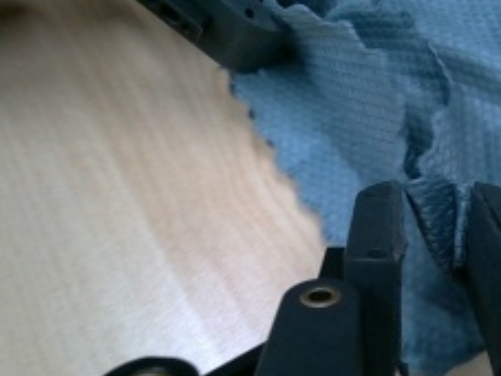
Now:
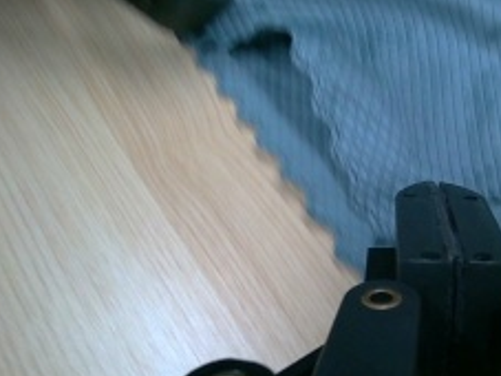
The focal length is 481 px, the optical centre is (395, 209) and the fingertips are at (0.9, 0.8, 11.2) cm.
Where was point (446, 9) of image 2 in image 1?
[458, 65]
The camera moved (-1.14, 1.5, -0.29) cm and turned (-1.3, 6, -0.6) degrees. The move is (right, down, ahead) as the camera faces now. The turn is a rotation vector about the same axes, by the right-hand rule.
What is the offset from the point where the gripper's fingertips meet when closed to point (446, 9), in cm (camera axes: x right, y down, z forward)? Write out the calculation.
Match in image 1: (458, 65)
Lens distortion: small
Without the rotation = (458, 65) rotated by (1.3, -6, 0.6) degrees = (409, 55)
Parallax in y = 55 − 9 = 46 px
Pixels from centre = 55 − 209 = -154 px
Depth = (focal length × move down − pixels from centre × move ahead) / parallax = (481 × 1.5 − (-154) × (-0.29)) / 46 = (721.5 − 44.66) / 46 = 676.84 / 46 = 14.7 cm
Right of the camera = (x − centre x) × depth / focal length = (446 − 395) × 14.7 / 481 = 1.6 cm
Down from the camera = (y − centre y) × depth / focal length = (9 − 209) × 14.7 / 481 = -6.1 cm
From the fingertips = (right, down, depth) − fingertips = (1.6, -6.1, 14.7) − (0.9, 0.8, 11.2) = (0.7, -6.9, 3.5) cm
Between the fingers? no
